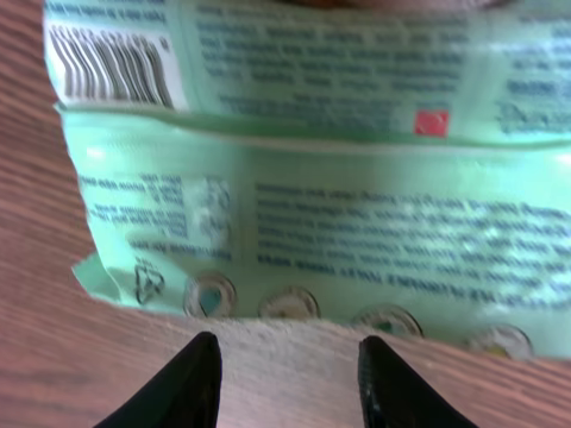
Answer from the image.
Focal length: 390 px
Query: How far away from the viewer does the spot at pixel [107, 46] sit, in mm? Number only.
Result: 74
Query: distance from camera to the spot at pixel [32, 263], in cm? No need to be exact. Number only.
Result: 12
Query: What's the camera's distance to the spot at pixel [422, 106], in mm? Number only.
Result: 72
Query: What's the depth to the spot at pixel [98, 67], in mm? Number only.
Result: 76
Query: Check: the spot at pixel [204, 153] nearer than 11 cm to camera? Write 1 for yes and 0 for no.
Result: 1
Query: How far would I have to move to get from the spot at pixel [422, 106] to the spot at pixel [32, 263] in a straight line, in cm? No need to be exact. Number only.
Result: 12
